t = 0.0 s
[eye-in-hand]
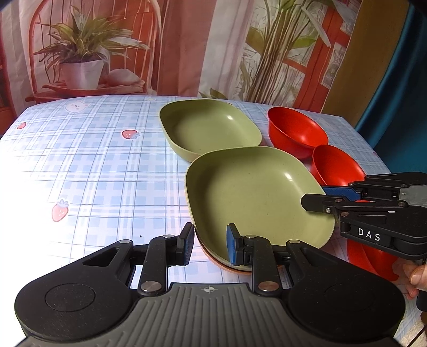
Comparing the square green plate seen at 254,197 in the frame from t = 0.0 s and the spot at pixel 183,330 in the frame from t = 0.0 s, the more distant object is the square green plate seen at 254,197 in the frame from t = 0.0 s.
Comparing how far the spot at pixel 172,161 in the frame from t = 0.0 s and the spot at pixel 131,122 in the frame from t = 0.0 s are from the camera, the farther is the spot at pixel 131,122 in the frame from t = 0.0 s.
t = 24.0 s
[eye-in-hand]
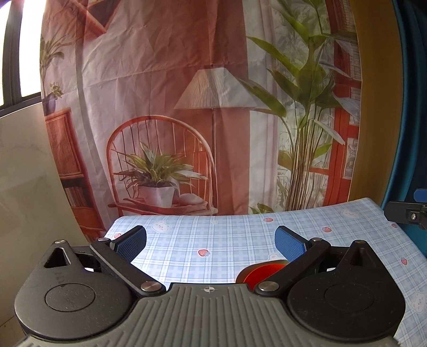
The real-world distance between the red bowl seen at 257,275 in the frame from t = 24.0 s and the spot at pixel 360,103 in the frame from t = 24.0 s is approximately 61.5 cm.
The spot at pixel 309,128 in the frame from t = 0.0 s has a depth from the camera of 34.1 cm.
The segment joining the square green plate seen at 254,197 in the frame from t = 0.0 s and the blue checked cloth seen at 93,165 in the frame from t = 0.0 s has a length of 21.1 cm.
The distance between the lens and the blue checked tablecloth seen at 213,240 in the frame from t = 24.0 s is 52.2 cm.
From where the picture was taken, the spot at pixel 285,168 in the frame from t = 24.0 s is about 62.8 cm away.
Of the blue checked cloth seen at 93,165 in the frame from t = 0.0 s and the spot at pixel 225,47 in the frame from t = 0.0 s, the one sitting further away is the spot at pixel 225,47 in the frame from t = 0.0 s.
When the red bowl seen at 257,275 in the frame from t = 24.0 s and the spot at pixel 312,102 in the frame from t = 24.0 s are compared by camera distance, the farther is the spot at pixel 312,102 in the frame from t = 24.0 s.
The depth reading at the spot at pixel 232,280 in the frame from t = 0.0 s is 17.7 cm.
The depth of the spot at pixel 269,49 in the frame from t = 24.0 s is 46.7 cm.
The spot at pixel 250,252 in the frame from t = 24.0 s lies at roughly 46.7 cm from the camera.
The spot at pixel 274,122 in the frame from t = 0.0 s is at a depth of 33.9 cm.
